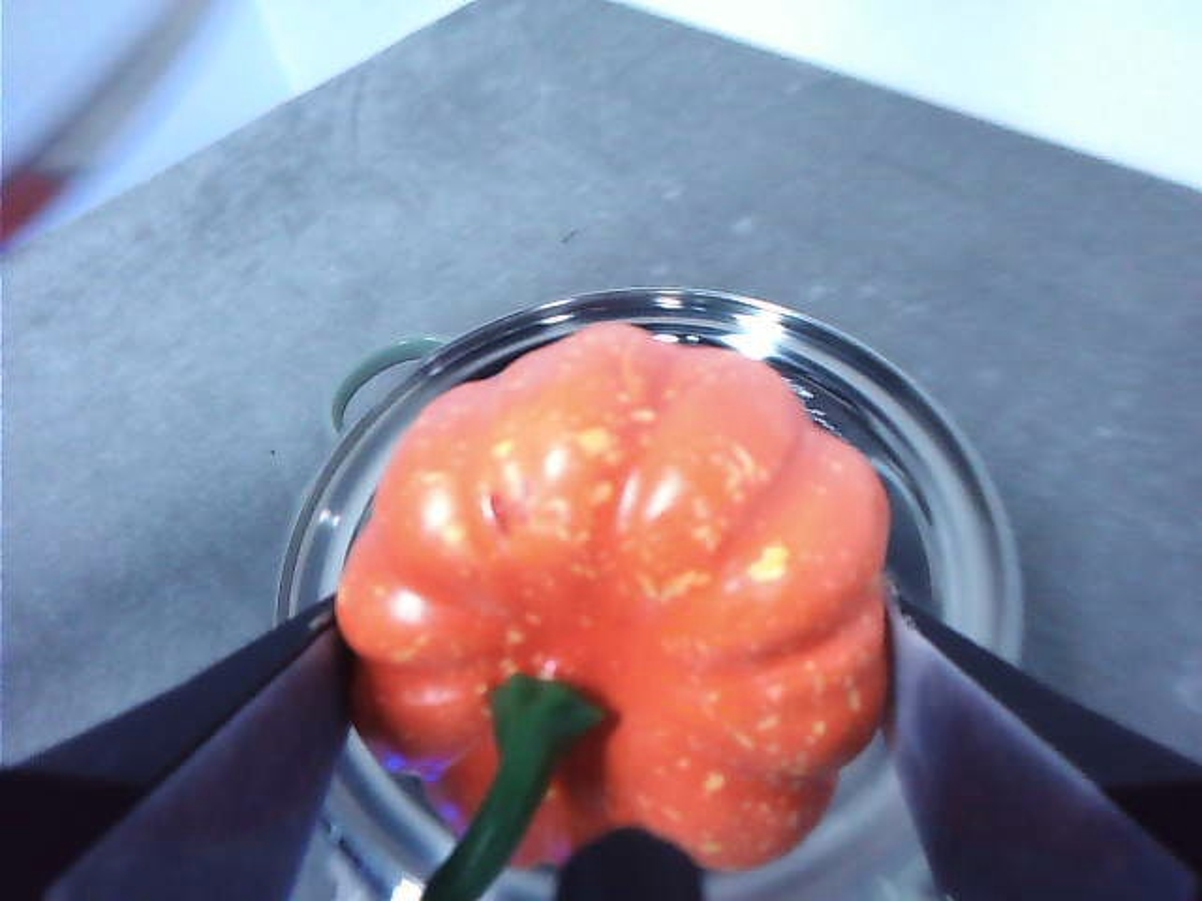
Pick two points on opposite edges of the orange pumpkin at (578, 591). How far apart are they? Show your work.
Actual span ≈ 6.8 cm
Endpoints: (343, 583), (883, 603)
Span in pixels = √((883 - 343)² + (603 - 583)²) = 540 px
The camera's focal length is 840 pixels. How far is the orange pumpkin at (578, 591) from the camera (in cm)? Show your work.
Depth = focal length × actual span / span in pixels = 840 × 6.8 / 540 = 10.6 cm
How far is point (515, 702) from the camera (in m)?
0.09
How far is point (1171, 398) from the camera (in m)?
0.46
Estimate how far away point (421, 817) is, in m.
0.05
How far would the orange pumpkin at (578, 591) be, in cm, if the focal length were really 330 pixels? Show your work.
Depth = focal length × actual span / span in pixels = 330 × 6.8 / 540 = 4.2 cm
